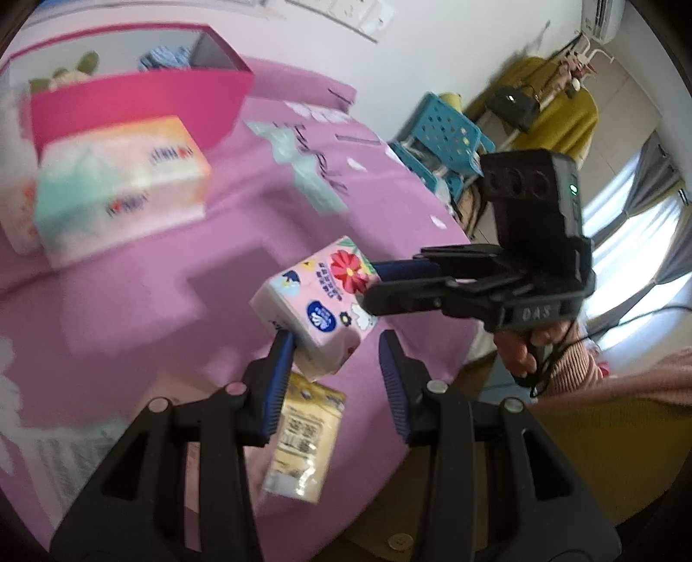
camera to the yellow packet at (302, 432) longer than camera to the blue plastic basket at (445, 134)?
No
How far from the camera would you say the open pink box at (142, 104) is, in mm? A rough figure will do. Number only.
130
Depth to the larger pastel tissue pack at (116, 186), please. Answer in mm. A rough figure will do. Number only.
106
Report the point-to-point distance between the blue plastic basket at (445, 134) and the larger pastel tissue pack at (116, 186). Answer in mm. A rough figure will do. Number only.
830
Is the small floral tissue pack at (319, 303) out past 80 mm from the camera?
Yes
